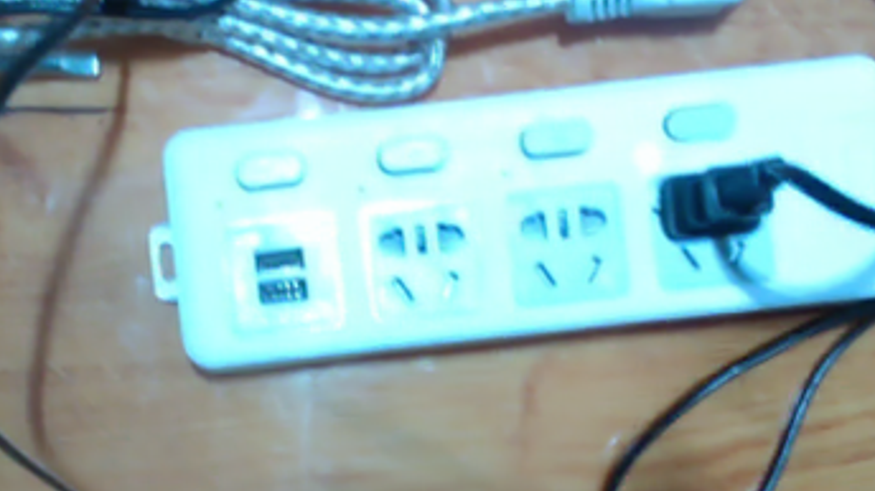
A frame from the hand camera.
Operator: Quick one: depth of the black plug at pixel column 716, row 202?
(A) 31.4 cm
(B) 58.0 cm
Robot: A
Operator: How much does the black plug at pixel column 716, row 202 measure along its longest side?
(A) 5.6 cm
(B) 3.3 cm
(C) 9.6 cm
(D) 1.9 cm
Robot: B
